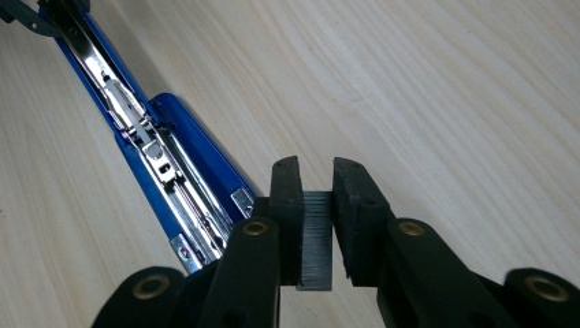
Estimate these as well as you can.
> Guess how far the point at (527, 197) is from the lens. Measure in cm. A rough figure will do.
Approximately 17 centimetres
> So how far is the point at (480, 25) from the point at (509, 194), in cm? A rough figure will do.
Approximately 11 centimetres
> Let me check the distance from the point at (145, 30) to the point at (333, 62). Measure in cm. A rough figure will do.
Approximately 14 centimetres
> Okay, the point at (389, 148) versus the point at (145, 30): which one's closer to the camera?
The point at (389, 148)
> Distance of the point at (480, 25) from the lens, in cm? A rough figure will do.
Approximately 19 centimetres
> Give me the range from the camera to the point at (333, 62). Measure in cm. A rough figure will do.
Approximately 20 centimetres
